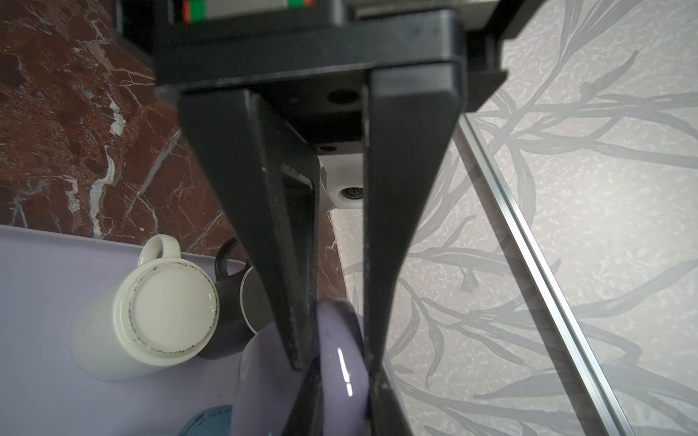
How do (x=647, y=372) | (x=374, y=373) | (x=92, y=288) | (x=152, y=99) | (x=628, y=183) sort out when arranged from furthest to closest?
(x=628, y=183) > (x=647, y=372) > (x=152, y=99) > (x=92, y=288) > (x=374, y=373)

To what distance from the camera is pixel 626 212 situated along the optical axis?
451mm

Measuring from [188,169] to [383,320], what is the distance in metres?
0.39

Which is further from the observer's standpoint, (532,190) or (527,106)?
(527,106)

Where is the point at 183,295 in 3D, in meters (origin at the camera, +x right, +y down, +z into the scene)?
(-0.142, 0.062, 0.215)

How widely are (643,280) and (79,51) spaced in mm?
849

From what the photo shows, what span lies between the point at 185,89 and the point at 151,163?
343 mm

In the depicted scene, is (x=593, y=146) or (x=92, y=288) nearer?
(x=92, y=288)

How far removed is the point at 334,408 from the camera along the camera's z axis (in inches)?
2.70

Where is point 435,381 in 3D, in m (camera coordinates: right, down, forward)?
(0.178, 0.317, 0.528)

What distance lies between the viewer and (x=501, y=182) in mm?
516

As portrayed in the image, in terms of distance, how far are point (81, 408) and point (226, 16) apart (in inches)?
11.54

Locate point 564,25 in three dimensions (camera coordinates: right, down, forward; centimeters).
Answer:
(45.5, -37.9, 56.0)

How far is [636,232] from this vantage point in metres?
0.44

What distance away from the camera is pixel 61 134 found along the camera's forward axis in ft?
0.83

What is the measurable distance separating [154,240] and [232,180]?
0.817 feet

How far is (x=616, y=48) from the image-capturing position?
51.0cm

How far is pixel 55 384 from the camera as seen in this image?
0.614 ft

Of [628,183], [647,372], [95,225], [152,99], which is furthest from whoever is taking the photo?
[628,183]

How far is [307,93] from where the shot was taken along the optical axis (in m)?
0.06

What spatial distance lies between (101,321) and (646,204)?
2.400 ft

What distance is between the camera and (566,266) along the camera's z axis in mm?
473
